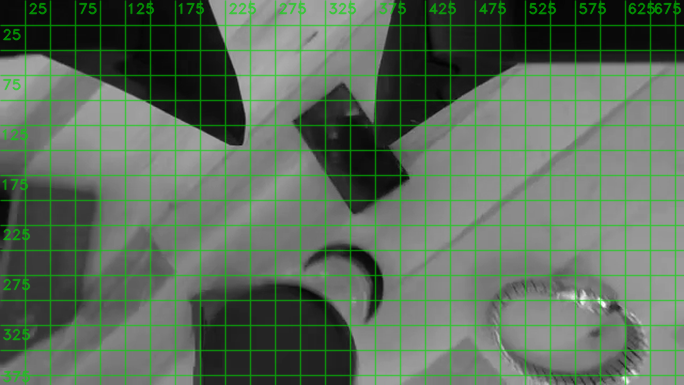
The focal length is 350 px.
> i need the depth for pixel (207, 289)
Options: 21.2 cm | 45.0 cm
21.2 cm
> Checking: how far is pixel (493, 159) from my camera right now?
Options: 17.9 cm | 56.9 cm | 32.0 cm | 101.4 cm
17.9 cm
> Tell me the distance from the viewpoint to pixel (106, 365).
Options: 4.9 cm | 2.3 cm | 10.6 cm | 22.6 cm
22.6 cm
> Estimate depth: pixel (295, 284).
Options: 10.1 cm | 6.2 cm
10.1 cm
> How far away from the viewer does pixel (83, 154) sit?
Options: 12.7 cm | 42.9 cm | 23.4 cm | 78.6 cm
23.4 cm
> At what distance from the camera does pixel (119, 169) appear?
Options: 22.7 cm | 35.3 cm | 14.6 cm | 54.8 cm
22.7 cm
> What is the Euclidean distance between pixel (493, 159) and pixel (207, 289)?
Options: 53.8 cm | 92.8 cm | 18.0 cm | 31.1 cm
18.0 cm
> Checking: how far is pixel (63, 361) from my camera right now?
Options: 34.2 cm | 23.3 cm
23.3 cm
